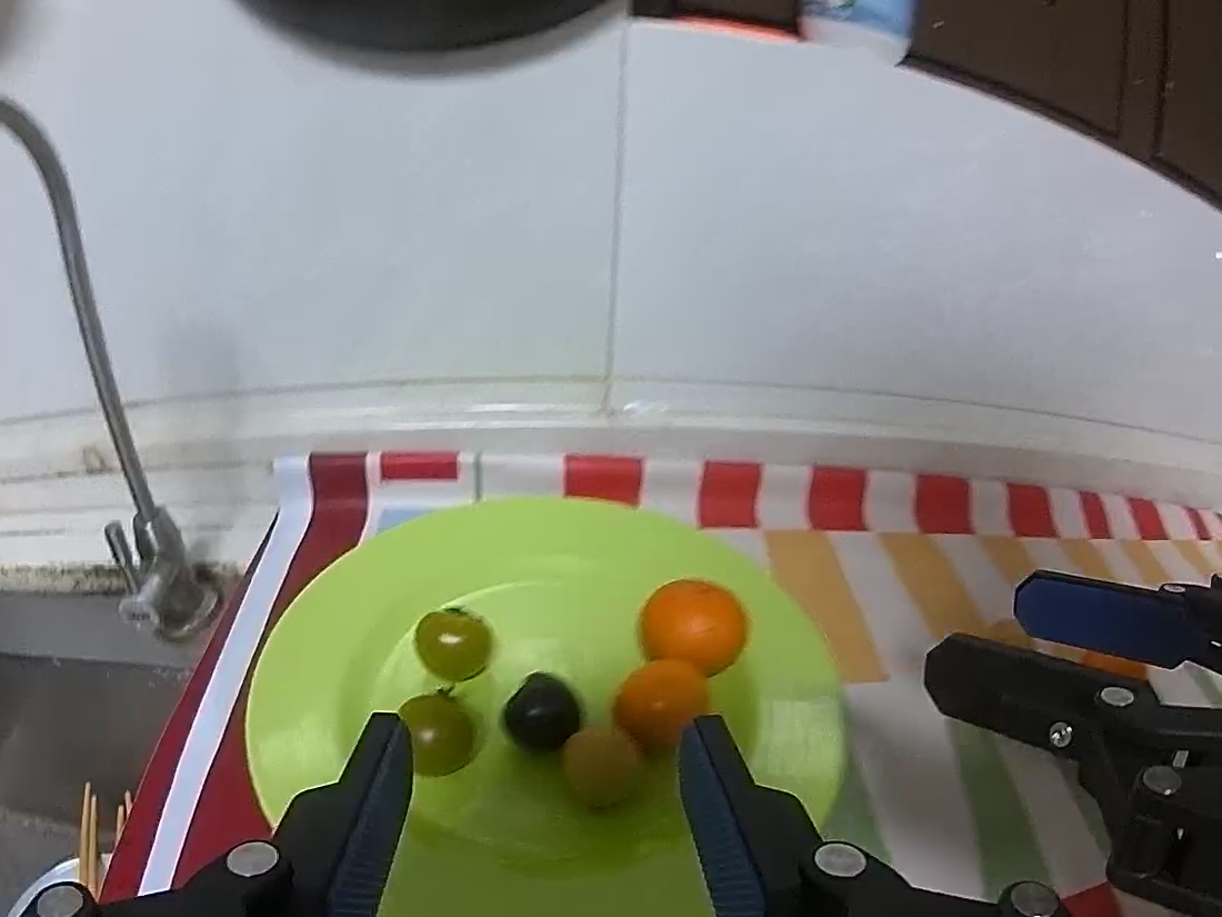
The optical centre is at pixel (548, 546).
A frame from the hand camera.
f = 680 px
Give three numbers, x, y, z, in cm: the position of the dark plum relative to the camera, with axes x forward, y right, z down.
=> (22.3, -0.1, 5.1)
